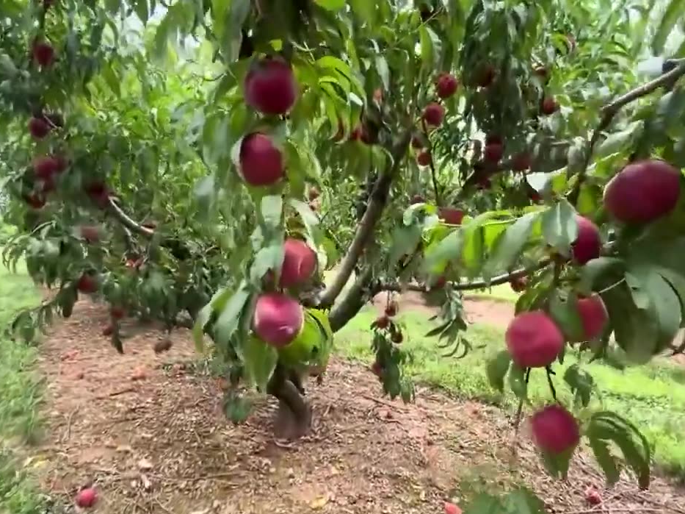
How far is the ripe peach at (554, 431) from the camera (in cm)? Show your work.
Endpoints: (531, 428), (579, 428)
Actual size ≈ 3.7 cm
Size in the image = 579 − 531 = 48 px
Focal length ≈ 620 px
Depth = focal length × actual size ÷ size in the image = 620 × 3.7 ÷ 48 = 47.8 cm
